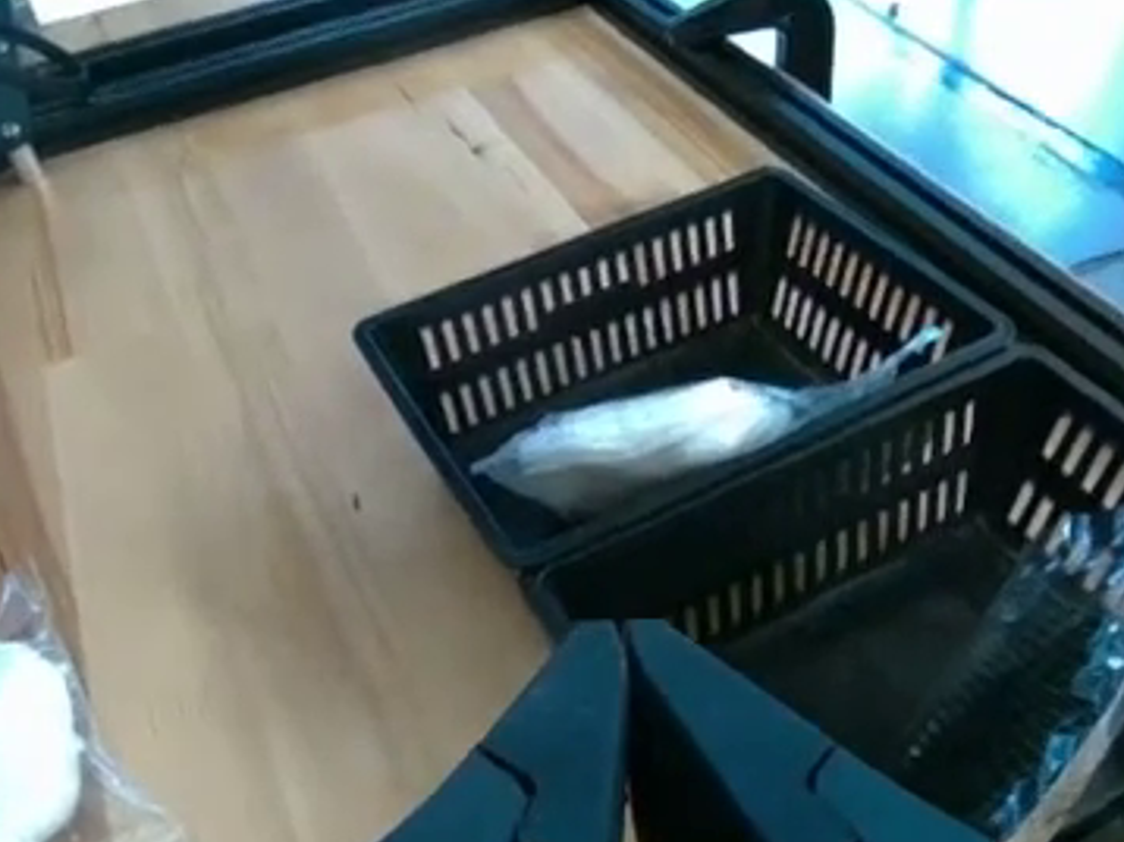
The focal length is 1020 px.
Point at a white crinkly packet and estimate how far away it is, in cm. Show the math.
Location: (642, 438)
Endpoints: (501, 483), (890, 385)
Size in pixels = √((890 − 501)² + (483 − 385)²) = 401 px
Actual size ≈ 10.1 cm
Distance from the camera = focal length × actual size ÷ size in pixels = 1020 × 10.1 ÷ 401 = 25.7 cm
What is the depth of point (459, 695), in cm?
27.4
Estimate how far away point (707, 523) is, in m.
0.246
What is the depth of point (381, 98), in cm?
51.6
